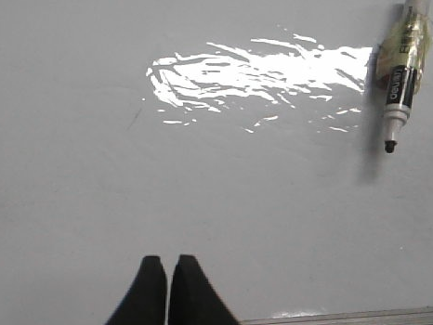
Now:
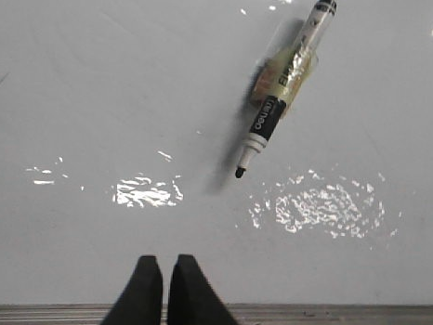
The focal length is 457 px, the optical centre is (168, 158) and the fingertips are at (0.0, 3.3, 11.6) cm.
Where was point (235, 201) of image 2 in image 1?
[396, 189]
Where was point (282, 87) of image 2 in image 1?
[405, 55]
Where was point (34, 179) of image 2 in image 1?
[182, 196]
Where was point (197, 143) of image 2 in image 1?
[333, 137]
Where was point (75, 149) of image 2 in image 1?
[212, 163]
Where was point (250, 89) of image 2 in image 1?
[372, 74]
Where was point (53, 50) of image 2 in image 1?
[174, 83]
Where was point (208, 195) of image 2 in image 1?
[362, 186]
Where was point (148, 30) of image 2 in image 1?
[253, 47]
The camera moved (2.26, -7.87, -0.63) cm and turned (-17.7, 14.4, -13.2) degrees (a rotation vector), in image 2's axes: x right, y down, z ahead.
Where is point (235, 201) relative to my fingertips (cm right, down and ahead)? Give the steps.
Same point in image 1: (396, 189)
Lens distortion: small
Corrected for the turn = (396, 189) rotated by (17.7, -14.4, 13.2) degrees = (272, 85)
Shift in y = 85 − 201 = -116 px
Pixels from centre = 85 − 158 = -73 px
Depth = (focal length × move down − pixels from centre × move ahead) / shift = (457 × (-7.87) − (-73) × (-0.63)) / (-116) = (-3596.59 − 45.99) / (-116) = -3642.58 / (-116) = 31.4 cm
Right of the camera = (x − centre x) × depth / focal length = (235 − 168) × 31.4 / 457 = 4.6 cm
Down from the camera = (y − centre y) × depth / focal length = (201 − 158) × 31.4 / 457 = 3.0 cm
Offset = (right, down, depth) − fingertips = (4.6, 3.0, 31.4) − (0.0, 3.3, 11.6) = (4.6, -0.3, 19.8) cm
Would closing now pinch that exact spot? no
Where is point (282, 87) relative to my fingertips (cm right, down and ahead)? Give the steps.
Same point in image 1: (405, 55)
Lens distortion: small
Corrected for the turn = (405, 55) rotated by (17.7, -14.4, 13.2) degrees = (323, -42)
Shift in y = -42 − 87 = -129 px
Pixels from centre = -42 − 158 = -200 px
Depth = (focal length × move down − pixels from centre × move ahead) / shift = (457 × (-7.87) − (-200) × (-0.63)) / (-129) = (-3596.59 − 126) / (-129) = -3722.59 / (-129) = 28.9 cm
Right of the camera = (x − centre x) × depth / focal length = (282 − 168) × 28.9 / 457 = 7.2 cm
Down from the camera = (y − centre y) × depth / focal length = (87 − 158) × 28.9 / 457 = -4.5 cm
Offset = (right, down, depth) − fingertips = (7.2, -4.5, 28.9) − (0.0, 3.3, 11.6) = (7.2, -7.8, 17.3) cm
Would closing now pinch that exact spot? no
